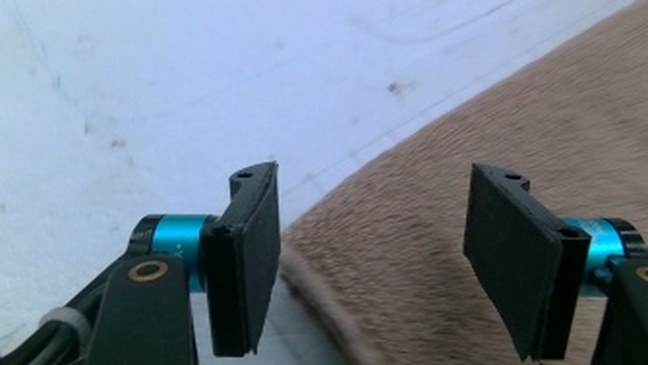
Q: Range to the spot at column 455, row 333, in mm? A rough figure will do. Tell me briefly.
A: The depth is 121 millimetres.
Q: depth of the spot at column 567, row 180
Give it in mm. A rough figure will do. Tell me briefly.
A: Close to 162 millimetres.
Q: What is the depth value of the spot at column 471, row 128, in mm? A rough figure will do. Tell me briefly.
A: 170 millimetres or so.
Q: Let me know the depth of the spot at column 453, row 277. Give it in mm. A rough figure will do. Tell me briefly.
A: About 120 millimetres from the camera.
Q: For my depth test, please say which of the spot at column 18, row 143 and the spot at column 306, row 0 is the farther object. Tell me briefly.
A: It would be the spot at column 306, row 0.
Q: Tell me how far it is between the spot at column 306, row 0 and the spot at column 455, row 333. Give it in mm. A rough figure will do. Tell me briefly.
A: Close to 174 millimetres.
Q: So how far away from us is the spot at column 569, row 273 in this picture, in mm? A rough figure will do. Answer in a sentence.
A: The camera is 70 millimetres from the spot at column 569, row 273.
